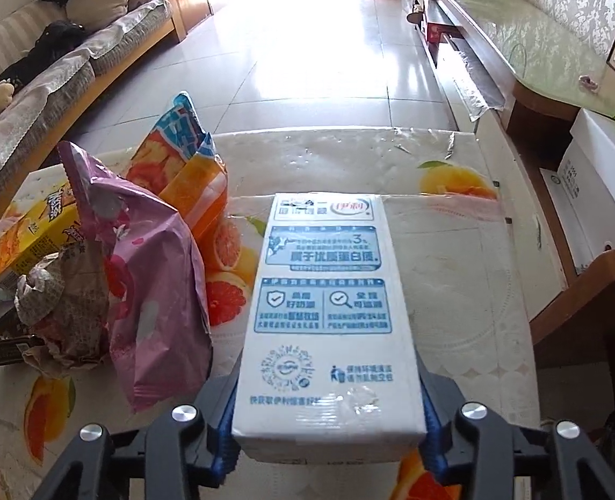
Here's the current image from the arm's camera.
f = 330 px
1. What's the spatial distance between the surface at (123, 236) and the surface at (402, 497)?
16.9 centimetres.
2. In three-dimensional space, how far apart are the surface at (516, 140) and the surface at (453, 33)?
59.6 centimetres.
3. In this picture, how far from the camera is the surface at (123, 236)?
13.0 centimetres.
4. ok so the surface at (599, 138) and the surface at (516, 140), which one is further away from the camera in this shot
The surface at (516, 140).
5. Distance of the surface at (453, 33) from the lens?
82.2 centimetres.
6. Identify whichever of the surface at (155, 11) and the surface at (402, 497) lies farther from the camera.
The surface at (155, 11).
